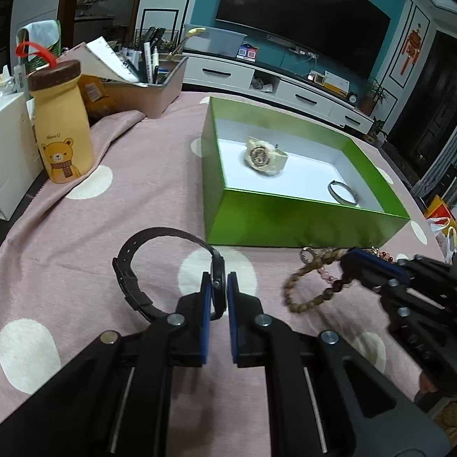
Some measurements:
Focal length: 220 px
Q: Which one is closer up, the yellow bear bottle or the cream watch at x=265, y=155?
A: The yellow bear bottle.
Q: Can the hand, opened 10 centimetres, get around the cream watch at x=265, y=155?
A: Yep.
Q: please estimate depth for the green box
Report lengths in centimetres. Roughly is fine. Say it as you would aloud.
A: Eighteen centimetres.
